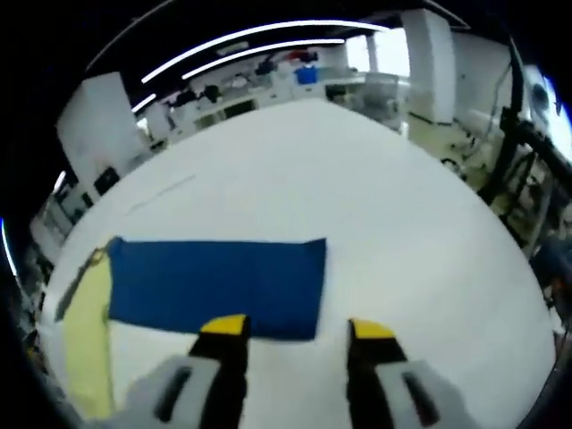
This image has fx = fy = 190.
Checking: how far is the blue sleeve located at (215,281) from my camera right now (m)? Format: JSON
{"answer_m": 0.180}

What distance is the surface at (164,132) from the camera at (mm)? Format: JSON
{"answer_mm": 1706}

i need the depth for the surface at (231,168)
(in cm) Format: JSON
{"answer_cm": 35.7}

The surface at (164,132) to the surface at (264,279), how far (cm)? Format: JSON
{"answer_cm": 257.7}

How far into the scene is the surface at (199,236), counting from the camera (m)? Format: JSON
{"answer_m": 0.236}

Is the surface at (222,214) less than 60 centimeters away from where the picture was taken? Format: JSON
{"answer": true}

